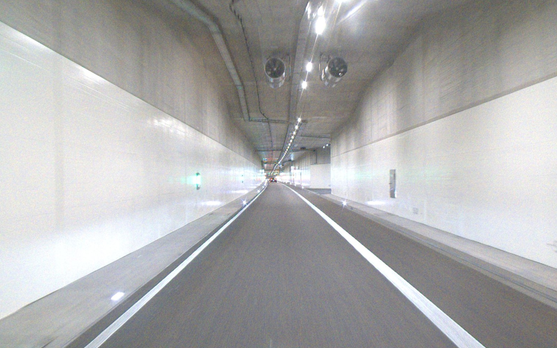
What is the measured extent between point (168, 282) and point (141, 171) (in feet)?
14.0

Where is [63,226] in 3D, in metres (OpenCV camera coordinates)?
(-2.88, 0.67, 7.56)

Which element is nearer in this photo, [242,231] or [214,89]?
[242,231]

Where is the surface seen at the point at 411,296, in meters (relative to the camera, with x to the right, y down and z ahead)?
(1.69, 1.49, 7.06)

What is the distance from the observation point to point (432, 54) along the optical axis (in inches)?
648

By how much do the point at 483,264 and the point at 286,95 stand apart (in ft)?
71.4

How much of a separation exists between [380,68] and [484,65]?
12.6 meters

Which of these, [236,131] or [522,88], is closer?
[522,88]

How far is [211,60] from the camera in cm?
2239

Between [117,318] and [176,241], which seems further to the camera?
[176,241]

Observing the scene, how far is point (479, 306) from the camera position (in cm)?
651

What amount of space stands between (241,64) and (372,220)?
342 inches

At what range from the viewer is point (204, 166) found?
70.6ft

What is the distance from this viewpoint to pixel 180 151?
646 inches

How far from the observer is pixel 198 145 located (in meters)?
20.0

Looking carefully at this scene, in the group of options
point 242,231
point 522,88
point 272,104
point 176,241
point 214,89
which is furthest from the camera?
point 272,104

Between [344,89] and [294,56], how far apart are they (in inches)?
327

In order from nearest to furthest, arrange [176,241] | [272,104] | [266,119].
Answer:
[176,241]
[272,104]
[266,119]

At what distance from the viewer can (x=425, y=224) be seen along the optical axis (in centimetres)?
1658

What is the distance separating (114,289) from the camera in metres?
7.55

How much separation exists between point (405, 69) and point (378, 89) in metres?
5.47

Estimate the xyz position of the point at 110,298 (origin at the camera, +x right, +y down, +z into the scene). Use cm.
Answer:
(-208, 148, 697)

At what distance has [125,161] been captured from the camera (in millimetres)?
10625
